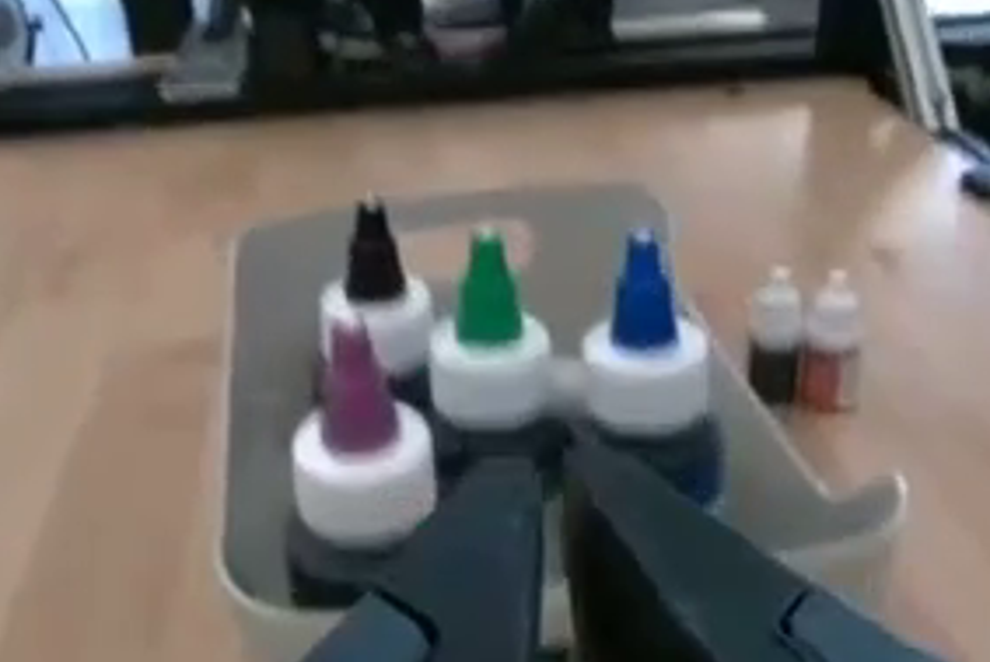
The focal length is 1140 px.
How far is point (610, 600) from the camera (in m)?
0.09
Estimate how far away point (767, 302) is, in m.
0.39
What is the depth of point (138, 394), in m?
0.43
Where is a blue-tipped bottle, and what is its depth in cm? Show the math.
Position in the image: (645, 355)
Edge pixels: (585, 381), (706, 365)
Span in the image = √((706 - 585)² + (381 - 365)²) = 122 px
Real span ≈ 2.6 cm
Distance = focal length × real span / span in the image = 1140 × 2.6 / 122 = 24.3 cm
